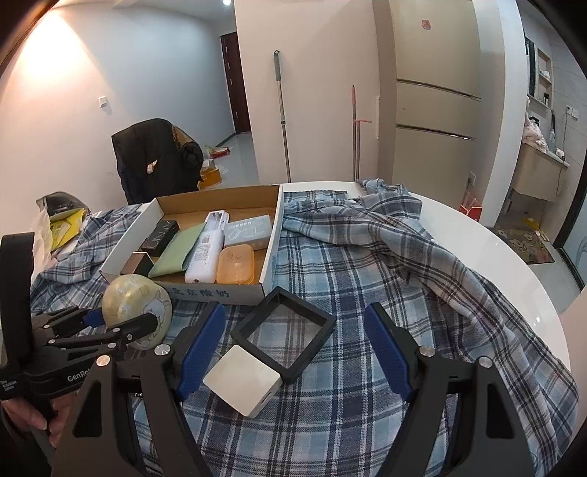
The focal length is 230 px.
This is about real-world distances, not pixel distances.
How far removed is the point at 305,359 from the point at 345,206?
0.216 meters

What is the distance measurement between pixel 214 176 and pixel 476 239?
233.0cm

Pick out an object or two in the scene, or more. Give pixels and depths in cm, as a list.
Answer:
- box (273, 235): 24.5 cm
- white charger (242, 382): 14.7 cm

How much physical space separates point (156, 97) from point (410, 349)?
9.519 ft

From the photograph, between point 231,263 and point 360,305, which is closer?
point 360,305

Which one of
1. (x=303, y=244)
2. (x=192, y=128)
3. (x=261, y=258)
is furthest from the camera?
(x=192, y=128)

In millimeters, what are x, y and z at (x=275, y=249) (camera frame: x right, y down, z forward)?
(-19, 5, 259)

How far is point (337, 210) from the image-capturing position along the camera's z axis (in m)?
0.305

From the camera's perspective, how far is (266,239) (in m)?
0.277

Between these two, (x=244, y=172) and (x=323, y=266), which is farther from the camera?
(x=244, y=172)

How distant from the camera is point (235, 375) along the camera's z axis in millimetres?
151

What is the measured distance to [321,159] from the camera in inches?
63.10

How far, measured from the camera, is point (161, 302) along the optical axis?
19.3cm

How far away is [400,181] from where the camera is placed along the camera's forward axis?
115.0cm

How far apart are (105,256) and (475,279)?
0.525m

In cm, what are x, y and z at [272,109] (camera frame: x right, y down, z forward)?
(-14.2, -97.2, 140.3)

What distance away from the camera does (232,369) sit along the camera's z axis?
0.509ft

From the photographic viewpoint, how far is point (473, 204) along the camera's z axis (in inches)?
46.59
